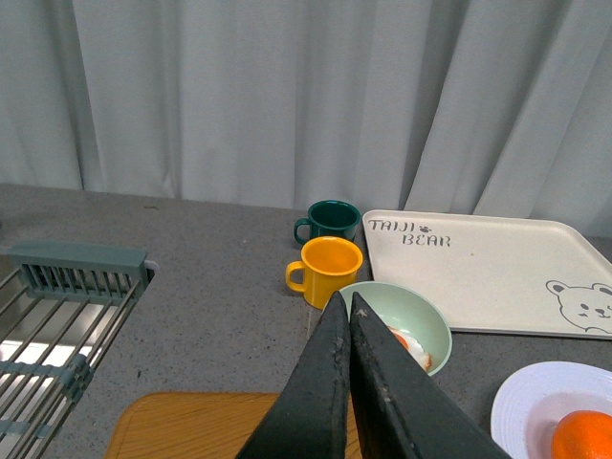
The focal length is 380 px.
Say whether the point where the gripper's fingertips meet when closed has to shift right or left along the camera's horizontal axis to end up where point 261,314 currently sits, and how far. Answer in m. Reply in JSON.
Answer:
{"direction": "left", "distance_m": 0.065}

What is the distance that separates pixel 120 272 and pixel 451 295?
468 millimetres

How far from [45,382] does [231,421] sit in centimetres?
25.5

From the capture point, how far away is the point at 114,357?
0.41 meters

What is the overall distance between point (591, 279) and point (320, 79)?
0.51 m

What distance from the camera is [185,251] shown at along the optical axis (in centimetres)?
57.7

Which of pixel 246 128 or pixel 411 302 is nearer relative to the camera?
pixel 411 302

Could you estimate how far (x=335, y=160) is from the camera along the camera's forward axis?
64.6 centimetres

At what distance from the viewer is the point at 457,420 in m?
0.06

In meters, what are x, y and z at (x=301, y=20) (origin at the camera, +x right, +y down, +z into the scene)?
(-0.005, -0.300, 0.530)

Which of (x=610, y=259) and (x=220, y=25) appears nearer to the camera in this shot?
(x=220, y=25)

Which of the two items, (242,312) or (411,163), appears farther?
(411,163)

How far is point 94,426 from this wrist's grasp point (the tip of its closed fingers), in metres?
0.35

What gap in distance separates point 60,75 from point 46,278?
323 mm

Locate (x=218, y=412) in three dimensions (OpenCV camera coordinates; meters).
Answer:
(-0.080, 0.164, 0.350)

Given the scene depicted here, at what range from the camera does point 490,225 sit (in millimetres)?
684

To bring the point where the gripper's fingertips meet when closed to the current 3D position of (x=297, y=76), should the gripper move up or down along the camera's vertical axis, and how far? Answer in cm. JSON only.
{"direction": "up", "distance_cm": 25.7}

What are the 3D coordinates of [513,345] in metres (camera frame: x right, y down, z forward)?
(0.253, 0.134, 0.459)

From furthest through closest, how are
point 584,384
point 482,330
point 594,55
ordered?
point 594,55, point 482,330, point 584,384

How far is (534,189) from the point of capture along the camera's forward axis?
25.19 inches

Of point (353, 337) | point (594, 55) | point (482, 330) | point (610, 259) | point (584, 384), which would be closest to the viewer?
point (353, 337)

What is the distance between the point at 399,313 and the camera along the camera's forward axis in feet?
1.45

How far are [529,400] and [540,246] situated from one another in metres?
0.36

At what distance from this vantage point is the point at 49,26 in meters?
0.56

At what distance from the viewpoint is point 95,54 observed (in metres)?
0.56

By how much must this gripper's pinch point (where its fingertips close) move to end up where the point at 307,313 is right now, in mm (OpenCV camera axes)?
(-8, 80, 379)

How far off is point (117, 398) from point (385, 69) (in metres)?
0.53
